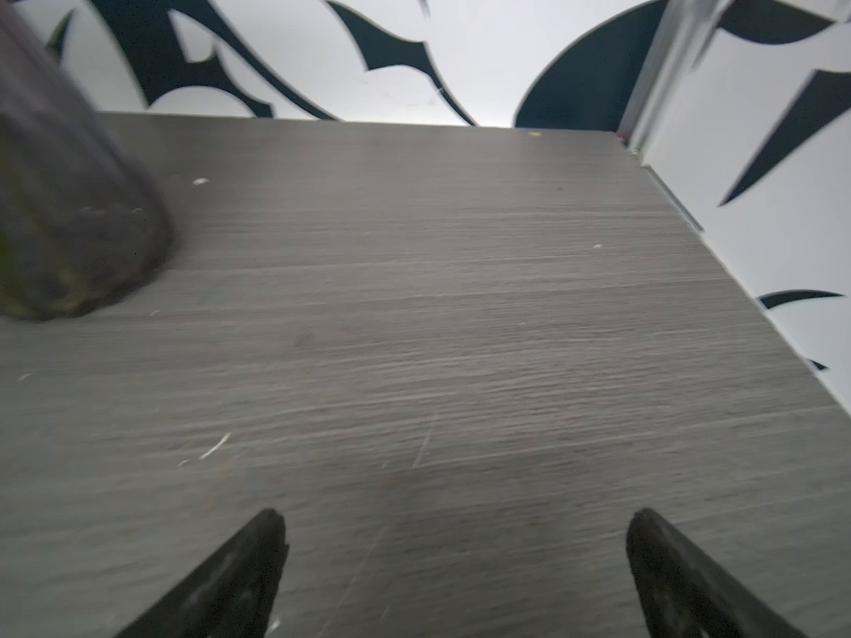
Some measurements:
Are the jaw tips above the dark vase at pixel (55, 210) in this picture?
no

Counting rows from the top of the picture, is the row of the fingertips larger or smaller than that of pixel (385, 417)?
larger

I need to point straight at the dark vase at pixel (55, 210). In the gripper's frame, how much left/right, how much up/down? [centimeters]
left 18.4 / up 5.8

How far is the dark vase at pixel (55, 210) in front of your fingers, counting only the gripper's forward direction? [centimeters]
10.5

